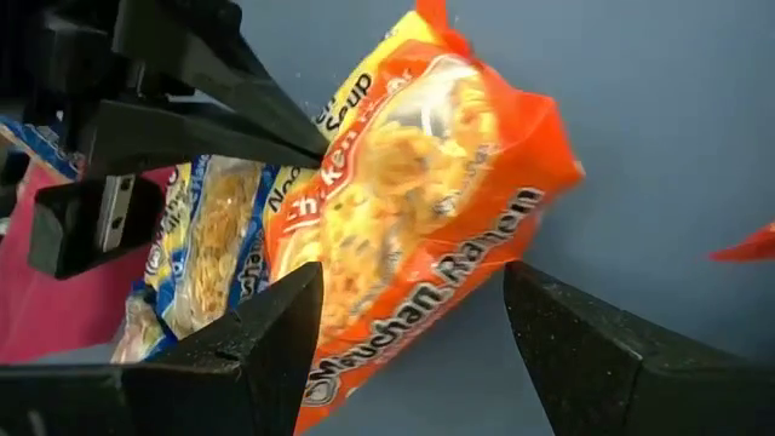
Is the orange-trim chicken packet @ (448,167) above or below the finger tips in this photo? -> Above.
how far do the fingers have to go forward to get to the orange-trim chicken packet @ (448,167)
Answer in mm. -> Approximately 9 millimeters.
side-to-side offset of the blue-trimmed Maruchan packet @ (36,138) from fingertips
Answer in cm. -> Left: 21.1 centimeters.
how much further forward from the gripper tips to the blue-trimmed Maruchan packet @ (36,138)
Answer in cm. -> Approximately 13.0 centimeters.
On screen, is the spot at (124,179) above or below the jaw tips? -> Above.
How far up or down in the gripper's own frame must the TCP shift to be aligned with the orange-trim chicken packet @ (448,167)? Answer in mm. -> Up: 30 millimeters.
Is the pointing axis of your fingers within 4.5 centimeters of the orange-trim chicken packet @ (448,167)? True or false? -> True.
